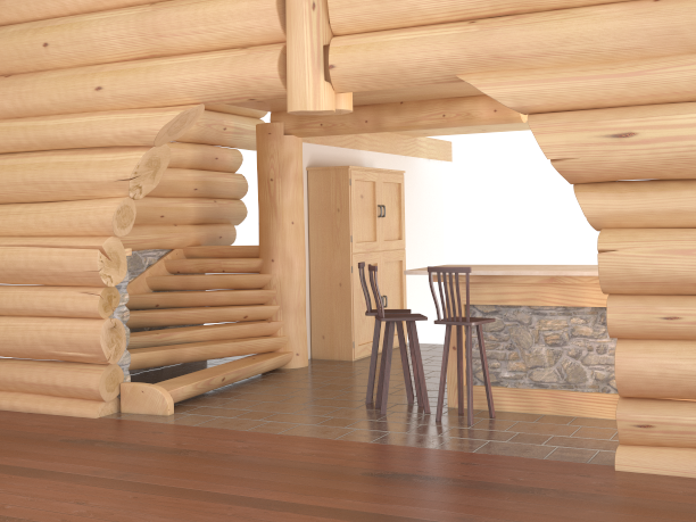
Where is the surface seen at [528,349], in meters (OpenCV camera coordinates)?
(1.58, 0.78, 9.06)

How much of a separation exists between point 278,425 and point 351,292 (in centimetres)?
409

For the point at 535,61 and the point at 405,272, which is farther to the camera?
the point at 405,272

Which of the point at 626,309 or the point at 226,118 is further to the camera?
the point at 226,118

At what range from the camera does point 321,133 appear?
11.7 m

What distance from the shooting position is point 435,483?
21.9 feet

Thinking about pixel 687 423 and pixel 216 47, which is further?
pixel 216 47

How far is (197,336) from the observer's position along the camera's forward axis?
11010 millimetres

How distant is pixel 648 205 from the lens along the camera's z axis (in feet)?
23.0

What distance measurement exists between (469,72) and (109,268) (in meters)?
3.71

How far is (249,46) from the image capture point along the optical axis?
835 centimetres

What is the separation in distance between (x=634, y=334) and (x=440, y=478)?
5.40ft

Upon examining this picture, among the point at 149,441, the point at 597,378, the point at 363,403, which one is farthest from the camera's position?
the point at 363,403

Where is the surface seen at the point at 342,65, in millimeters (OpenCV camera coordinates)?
(-41, -1521, 7818)

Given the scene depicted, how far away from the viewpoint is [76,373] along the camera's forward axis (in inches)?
358

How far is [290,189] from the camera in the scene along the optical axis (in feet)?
39.1

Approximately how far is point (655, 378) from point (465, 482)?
4.81 ft

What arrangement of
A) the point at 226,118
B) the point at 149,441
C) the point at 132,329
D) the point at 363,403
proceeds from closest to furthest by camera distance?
1. the point at 149,441
2. the point at 363,403
3. the point at 132,329
4. the point at 226,118

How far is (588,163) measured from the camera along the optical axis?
23.1 feet

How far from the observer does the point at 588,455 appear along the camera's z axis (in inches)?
293

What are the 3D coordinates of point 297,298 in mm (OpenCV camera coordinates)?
(-605, 445, 11993)

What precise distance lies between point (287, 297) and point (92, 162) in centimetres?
358

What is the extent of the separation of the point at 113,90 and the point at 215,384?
10.3 ft
